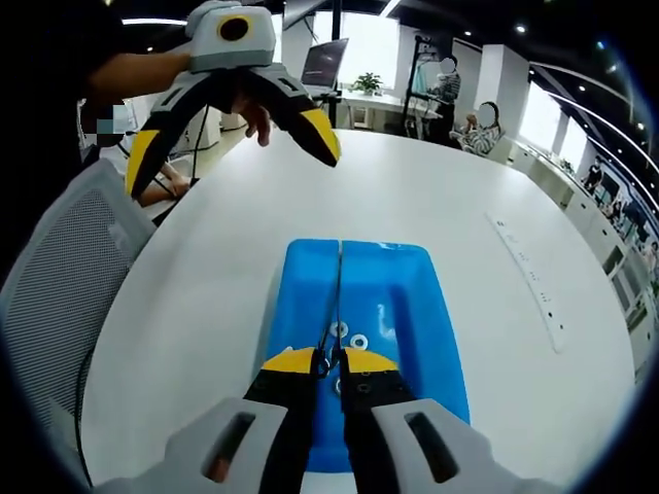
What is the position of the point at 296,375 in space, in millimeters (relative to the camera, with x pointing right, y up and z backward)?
(-14, -50, -77)

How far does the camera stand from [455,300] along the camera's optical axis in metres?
0.207

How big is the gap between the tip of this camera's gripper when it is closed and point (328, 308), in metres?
0.067

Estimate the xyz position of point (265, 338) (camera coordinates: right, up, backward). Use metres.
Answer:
(-0.056, -0.075, -0.172)

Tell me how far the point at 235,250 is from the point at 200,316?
0.092 m

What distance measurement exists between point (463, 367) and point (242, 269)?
0.246 meters

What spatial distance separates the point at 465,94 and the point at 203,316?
14.717 feet

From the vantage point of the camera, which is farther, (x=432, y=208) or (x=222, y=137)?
(x=222, y=137)

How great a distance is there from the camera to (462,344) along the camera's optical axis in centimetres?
16.9

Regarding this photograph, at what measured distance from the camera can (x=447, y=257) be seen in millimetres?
252

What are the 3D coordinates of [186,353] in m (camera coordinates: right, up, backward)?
(-0.129, -0.092, -0.149)

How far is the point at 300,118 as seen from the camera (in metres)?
0.135

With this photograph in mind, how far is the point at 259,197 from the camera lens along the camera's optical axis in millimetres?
327

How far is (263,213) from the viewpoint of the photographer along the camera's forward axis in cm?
29.5

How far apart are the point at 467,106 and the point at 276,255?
14.198 ft

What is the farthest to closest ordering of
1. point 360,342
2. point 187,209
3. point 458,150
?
1. point 458,150
2. point 187,209
3. point 360,342

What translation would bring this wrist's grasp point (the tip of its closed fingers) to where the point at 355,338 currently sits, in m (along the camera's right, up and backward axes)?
(0.017, -0.011, -0.047)

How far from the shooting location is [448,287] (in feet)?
0.719

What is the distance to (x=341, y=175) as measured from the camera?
1.280 feet

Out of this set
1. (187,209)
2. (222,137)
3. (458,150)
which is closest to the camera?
(187,209)

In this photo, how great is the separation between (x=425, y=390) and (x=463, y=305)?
0.113m

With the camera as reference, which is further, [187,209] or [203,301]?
[187,209]

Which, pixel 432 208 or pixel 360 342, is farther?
pixel 432 208

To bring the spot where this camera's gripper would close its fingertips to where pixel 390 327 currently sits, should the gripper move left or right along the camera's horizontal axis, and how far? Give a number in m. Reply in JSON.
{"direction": "right", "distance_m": 0.050}

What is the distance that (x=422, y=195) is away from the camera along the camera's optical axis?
0.361 meters

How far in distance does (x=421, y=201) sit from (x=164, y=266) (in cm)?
40.4

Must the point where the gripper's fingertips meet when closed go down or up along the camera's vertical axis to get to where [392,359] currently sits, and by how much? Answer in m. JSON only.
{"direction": "down", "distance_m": 0.029}
